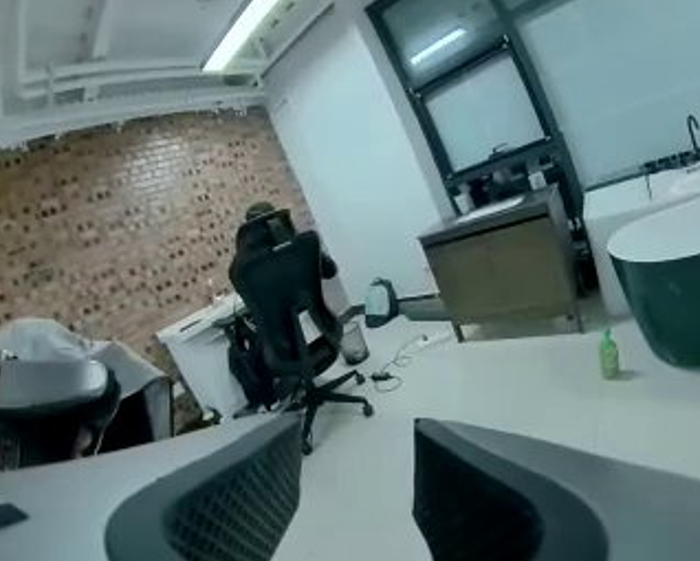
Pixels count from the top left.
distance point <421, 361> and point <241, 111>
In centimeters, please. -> About 270.0 centimeters
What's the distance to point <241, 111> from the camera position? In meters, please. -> About 2.835 meters
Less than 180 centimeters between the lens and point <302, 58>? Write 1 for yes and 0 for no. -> 0
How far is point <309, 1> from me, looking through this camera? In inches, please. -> About 83.4 inches
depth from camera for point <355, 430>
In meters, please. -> About 1.621 meters
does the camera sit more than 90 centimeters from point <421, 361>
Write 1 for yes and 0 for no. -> 1
